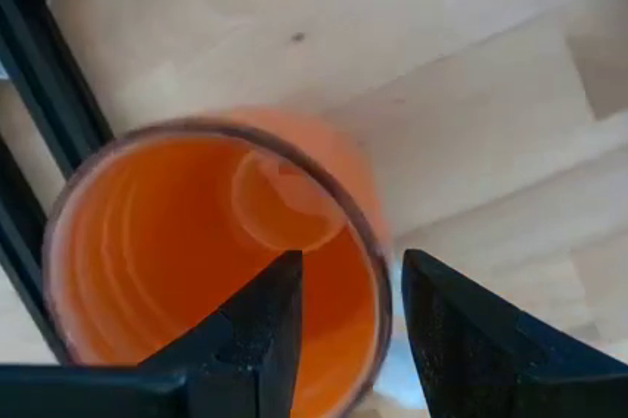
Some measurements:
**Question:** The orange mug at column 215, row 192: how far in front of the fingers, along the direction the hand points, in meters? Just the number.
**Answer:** 0.082

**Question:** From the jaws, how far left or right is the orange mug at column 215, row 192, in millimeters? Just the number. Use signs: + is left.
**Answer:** 47

